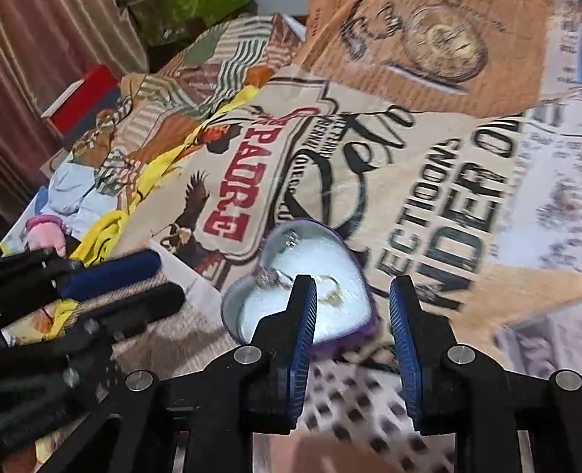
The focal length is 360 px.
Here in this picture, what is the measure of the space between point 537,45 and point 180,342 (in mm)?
626

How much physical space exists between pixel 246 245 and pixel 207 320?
73 mm

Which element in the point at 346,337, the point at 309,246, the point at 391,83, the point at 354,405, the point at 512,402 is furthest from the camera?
the point at 391,83

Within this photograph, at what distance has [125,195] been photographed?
2.221ft

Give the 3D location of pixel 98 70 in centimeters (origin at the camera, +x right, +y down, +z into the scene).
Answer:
(-67.3, -52.5, 98.7)

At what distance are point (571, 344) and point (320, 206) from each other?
0.698 feet

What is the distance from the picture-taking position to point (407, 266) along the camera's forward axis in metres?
0.247

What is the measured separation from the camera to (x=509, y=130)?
0.882ft

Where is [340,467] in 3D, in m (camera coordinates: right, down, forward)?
(0.020, 0.122, 0.158)

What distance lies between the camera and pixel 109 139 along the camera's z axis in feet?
2.572

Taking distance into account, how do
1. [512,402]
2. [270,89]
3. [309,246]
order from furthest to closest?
[270,89], [309,246], [512,402]

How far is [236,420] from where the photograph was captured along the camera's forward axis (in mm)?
64

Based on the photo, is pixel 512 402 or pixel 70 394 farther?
pixel 70 394

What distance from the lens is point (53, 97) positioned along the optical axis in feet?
4.313

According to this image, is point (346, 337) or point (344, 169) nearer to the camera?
point (346, 337)

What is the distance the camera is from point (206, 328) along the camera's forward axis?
26.2cm

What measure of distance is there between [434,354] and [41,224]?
0.790 metres

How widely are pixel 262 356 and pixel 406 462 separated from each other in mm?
127

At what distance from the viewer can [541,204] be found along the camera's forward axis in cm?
22.3

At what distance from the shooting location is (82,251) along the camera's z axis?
22.96 inches

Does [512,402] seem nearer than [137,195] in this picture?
Yes

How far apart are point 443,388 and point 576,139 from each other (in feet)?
1.007

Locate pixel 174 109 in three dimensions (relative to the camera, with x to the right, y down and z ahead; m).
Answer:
(-0.293, -0.299, 0.803)
